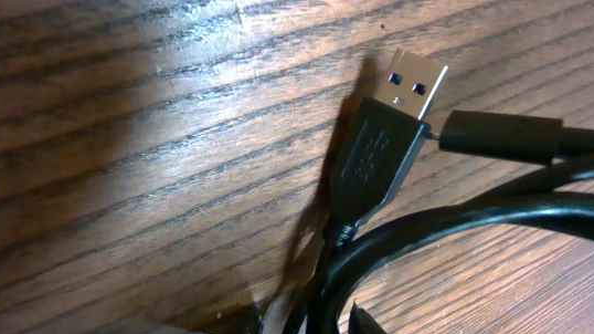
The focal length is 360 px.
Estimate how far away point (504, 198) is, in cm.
8.0
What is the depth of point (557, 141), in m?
0.077
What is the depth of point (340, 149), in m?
0.088
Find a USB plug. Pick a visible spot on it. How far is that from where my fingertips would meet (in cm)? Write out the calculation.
Where the fingertips would meet: at (304, 326), depth ≈ 9.5 cm
USB plug: at (377, 156), depth ≈ 8.5 cm
Forward = object depth - fingertip depth = 8.5 - 9.5 = -1.0 cm
Right of the fingertips ≈ 1.7 cm
Down from the fingertips ≈ -4.4 cm
Total distance = √(forward² + right² + down²) = √((-1.0)² + 1.7² + (-4.4)²) = 4.8 cm
